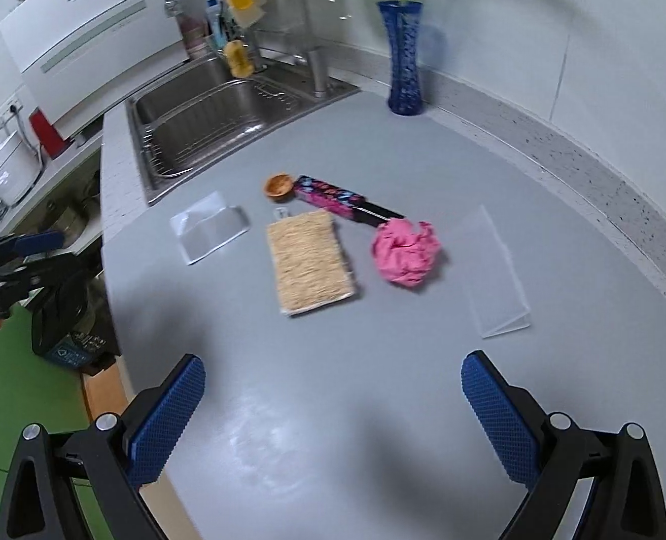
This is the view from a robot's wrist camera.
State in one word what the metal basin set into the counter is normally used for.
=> Washing
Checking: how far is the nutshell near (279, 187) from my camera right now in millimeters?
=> Depth: 355mm.
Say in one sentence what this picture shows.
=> The picture shows a gripper's two blue-padded fingers over a grey kitchen counter with several small objects scattered near a sink.
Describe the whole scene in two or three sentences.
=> A grey countertop holds a few small items, including a tan rectangular block, a crumpled pink ball, a dark item with a colourful pattern, a small brown shell-like cup and some clear plastic pieces. Behind them are a stainless steel sink and a blue glass vase against a white wall. Two black gripper fingers with blue textured pads reach in from the bottom corners.
